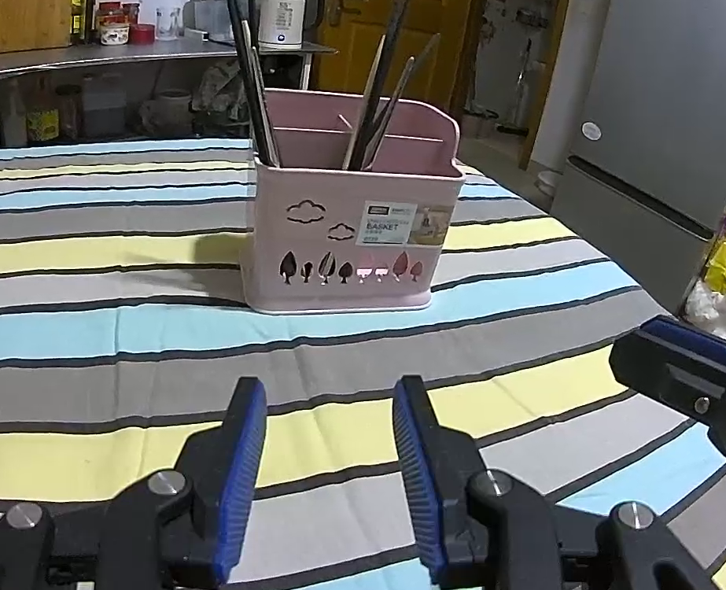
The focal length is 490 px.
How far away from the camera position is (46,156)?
0.52 metres

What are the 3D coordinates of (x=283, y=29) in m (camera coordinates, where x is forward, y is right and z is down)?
(1.315, -0.234, -0.813)

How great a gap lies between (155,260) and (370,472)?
0.24 metres

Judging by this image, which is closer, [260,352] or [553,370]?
[260,352]

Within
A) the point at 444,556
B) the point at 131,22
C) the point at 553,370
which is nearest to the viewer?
the point at 444,556

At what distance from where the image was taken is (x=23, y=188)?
413mm

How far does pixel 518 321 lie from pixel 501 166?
291.6 cm

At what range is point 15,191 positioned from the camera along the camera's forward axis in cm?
40.1

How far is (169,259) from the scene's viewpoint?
0.36 metres

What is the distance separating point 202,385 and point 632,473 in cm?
27.7

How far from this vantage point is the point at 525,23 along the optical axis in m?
3.50

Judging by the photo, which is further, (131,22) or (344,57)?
(344,57)

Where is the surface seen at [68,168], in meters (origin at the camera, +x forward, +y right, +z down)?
(0.487, -0.351, -0.148)

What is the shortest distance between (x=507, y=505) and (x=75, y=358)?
0.895ft

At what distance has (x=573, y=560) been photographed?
0.228 feet

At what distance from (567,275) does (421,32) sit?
1.75 meters

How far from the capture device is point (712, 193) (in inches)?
37.91

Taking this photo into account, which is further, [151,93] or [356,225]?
[151,93]

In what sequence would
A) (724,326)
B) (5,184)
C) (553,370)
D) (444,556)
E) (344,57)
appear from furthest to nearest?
(344,57)
(724,326)
(5,184)
(553,370)
(444,556)

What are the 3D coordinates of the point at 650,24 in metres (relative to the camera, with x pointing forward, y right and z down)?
(0.934, 0.751, -0.667)

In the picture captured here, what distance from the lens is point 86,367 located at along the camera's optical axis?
0.26 metres

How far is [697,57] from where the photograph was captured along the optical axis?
87.2cm

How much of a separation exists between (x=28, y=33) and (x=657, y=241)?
1934 mm
